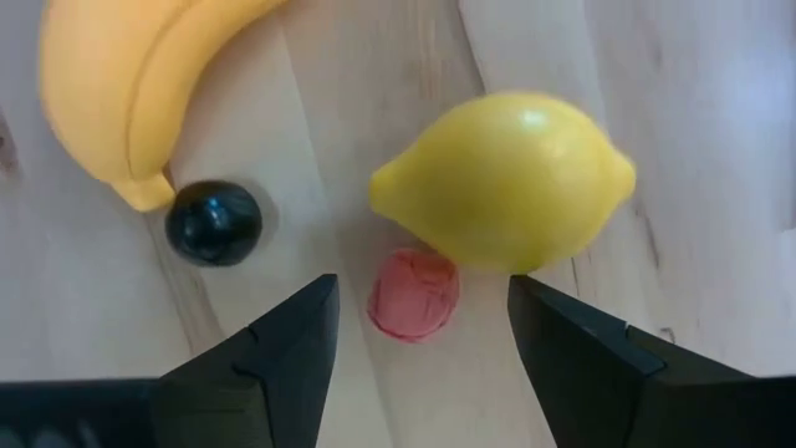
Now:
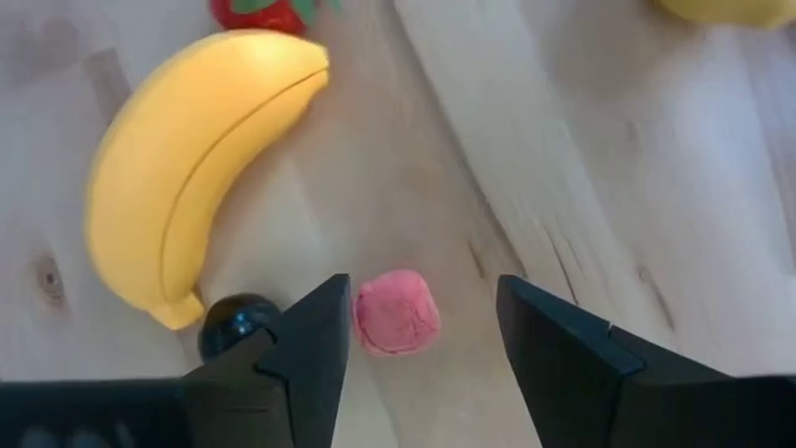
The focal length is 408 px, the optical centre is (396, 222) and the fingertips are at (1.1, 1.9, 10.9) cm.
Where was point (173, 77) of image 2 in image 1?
out of view
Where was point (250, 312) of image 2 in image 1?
[225, 198]
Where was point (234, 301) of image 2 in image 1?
[207, 187]
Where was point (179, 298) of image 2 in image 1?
[147, 176]
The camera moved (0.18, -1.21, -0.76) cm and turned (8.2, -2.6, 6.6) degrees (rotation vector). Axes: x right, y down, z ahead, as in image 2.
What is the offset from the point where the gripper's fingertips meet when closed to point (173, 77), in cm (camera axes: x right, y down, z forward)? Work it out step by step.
Same point in image 1: out of view, so can't triangulate
Depth: about 10.6 cm
Right of the camera = (x - centre x) * depth / focal length = (173 - 396) * 10.6 / 408 = -5.8 cm
Down from the camera = (y - centre y) * depth / focal length = (77 - 222) * 10.6 / 408 = -3.8 cm
From the fingertips = (right, down, depth) - fingertips = (-5.8, -3.8, 10.6) - (1.1, 1.9, 10.9) = (-6.9, -5.7, -0.3) cm
If I closed now, would that point be between the fingertips? no
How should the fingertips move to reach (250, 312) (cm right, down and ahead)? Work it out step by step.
Same point in image 1: (225, 198)
Lens distortion: small
Without the rotation = (225, 198) rotated by (-8.2, 2.6, -6.6) degrees = (247, 275)
Parallax in y = 275 - 312 = -37 px
Pixels from centre = 275 - 222 = 53 px
Depth = (focal length * move down - pixels from centre * move ahead) / parallax = (408 * (-1.21) - 53 * (-0.76)) / (-37) = (-493.68 - (-40.28)) / (-37) = -453.4 / (-37) = 12.3 cm
Right of the camera = (x - centre x) * depth / focal length = (250 - 396) * 12.3 / 408 = -4.4 cm
Down from the camera = (y - centre y) * depth / focal length = (312 - 222) * 12.3 / 408 = 2.7 cm
From the fingertips = (right, down, depth) - fingertips = (-4.4, 2.7, 12.3) - (1.1, 1.9, 10.9) = (-5.5, 0.8, 1.4) cm
If I closed now, would that point be between the fingertips? no
